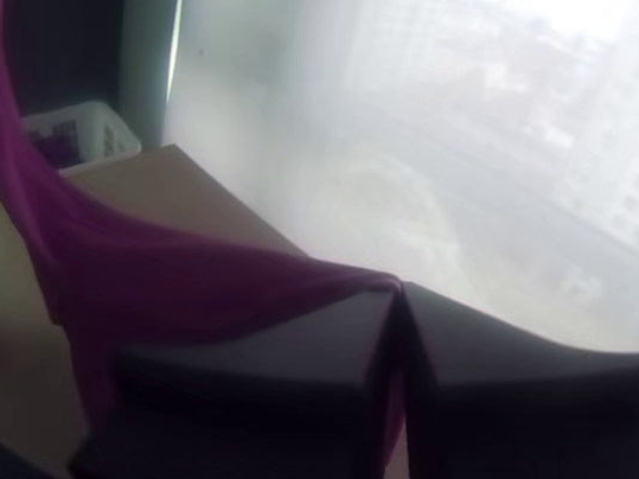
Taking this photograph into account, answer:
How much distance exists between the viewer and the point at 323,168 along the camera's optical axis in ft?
3.011

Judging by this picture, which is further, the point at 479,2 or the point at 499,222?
the point at 499,222

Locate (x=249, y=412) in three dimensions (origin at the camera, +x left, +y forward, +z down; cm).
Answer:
(0.8, 4.2, 1.9)

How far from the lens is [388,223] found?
855 mm

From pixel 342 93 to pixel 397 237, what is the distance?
32.7 centimetres

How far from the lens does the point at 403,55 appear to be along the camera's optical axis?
682mm

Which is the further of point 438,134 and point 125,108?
point 125,108

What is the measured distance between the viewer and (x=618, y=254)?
1.804ft

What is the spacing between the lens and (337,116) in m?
0.838

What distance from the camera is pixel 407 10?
2.098 ft

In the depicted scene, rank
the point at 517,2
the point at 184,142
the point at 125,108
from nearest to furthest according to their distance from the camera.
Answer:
the point at 517,2
the point at 184,142
the point at 125,108

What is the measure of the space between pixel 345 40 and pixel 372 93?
4.91 inches

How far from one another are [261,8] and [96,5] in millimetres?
1053

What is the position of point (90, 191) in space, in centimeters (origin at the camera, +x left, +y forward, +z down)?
(49.1, 76.2, -8.2)

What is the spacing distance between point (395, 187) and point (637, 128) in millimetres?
478

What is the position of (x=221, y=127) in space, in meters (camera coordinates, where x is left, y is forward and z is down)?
(0.290, 1.115, -0.309)

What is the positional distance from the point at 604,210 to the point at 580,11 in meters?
0.328

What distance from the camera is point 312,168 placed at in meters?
0.941

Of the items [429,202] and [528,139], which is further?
[429,202]

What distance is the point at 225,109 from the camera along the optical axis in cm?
107.3

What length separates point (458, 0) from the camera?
1.872ft

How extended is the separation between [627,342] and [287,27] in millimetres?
969

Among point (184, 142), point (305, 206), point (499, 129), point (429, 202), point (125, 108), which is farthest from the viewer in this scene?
point (125, 108)
